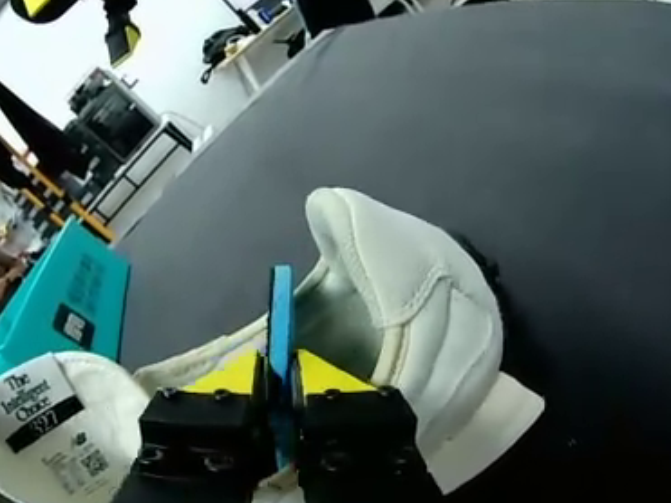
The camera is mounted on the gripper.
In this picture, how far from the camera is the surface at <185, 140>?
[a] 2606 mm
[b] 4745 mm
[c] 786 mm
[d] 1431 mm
[a]
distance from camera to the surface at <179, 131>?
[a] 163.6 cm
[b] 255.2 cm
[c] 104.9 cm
[b]
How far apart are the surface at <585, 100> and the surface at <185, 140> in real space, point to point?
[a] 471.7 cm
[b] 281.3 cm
[b]
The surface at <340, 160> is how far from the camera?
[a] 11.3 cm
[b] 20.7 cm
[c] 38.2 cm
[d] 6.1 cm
[c]
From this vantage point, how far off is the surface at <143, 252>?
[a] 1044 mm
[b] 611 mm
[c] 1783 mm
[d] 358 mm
[b]
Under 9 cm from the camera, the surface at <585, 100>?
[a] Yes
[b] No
[b]
